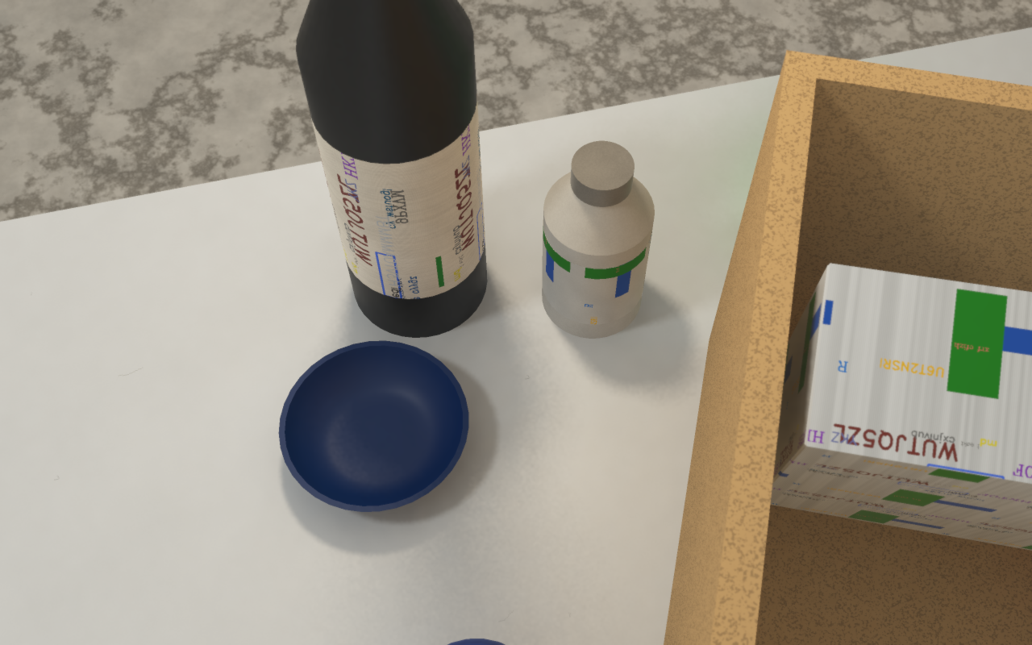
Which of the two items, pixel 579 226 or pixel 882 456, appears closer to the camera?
pixel 882 456

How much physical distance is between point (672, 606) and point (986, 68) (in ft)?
1.386

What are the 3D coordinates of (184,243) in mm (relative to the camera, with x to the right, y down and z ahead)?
(-192, -46, 662)

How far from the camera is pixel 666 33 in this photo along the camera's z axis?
1.976m

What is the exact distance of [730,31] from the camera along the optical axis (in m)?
1.977

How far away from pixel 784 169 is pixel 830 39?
5.504 feet

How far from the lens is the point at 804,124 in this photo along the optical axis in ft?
1.370

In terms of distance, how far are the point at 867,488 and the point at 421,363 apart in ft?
0.837

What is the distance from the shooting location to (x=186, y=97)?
1.911 m

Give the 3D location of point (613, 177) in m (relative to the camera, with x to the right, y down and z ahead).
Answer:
(0.046, -0.068, 0.538)

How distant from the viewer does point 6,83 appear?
6.333 feet

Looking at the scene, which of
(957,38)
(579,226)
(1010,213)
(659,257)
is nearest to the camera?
(1010,213)

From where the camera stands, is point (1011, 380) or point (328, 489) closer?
point (1011, 380)

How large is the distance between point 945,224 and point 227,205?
40.2cm

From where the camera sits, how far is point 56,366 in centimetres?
62.0

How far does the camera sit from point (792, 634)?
538mm

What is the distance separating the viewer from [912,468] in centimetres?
36.4
